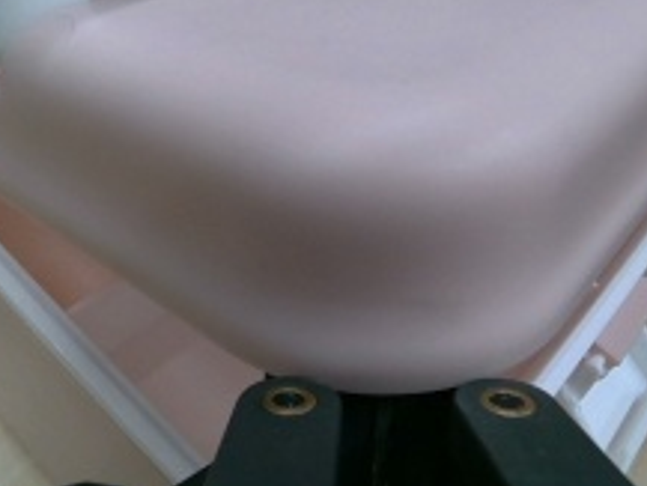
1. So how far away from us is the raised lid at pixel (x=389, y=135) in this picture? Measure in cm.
7.3
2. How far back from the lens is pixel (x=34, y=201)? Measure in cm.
9.9
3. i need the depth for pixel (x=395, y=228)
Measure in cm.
7.1
